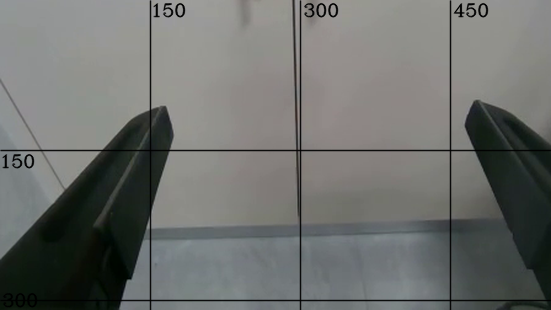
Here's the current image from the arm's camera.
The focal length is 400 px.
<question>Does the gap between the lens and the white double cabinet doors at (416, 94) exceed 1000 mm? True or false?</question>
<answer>False.</answer>
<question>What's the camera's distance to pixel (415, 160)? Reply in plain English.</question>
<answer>648 mm from the camera.</answer>
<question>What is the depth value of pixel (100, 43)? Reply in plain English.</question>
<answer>It's 495 mm away.</answer>
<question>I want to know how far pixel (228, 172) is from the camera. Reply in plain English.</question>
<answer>It's roughly 668 mm from the lens.</answer>
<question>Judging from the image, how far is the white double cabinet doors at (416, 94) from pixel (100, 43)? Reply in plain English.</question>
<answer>Estimated: 422 mm.</answer>
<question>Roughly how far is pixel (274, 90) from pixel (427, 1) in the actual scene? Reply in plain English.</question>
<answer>It comes to 222 mm.</answer>
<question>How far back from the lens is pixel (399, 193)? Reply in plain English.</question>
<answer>About 713 mm from the camera.</answer>
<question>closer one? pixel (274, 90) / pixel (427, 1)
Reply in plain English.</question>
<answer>The closer one is pixel (427, 1).</answer>
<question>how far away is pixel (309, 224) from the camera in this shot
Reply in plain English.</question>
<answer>Pixel (309, 224) sits about 856 mm away.</answer>
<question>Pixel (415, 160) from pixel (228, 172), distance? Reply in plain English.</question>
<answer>308 mm or so.</answer>
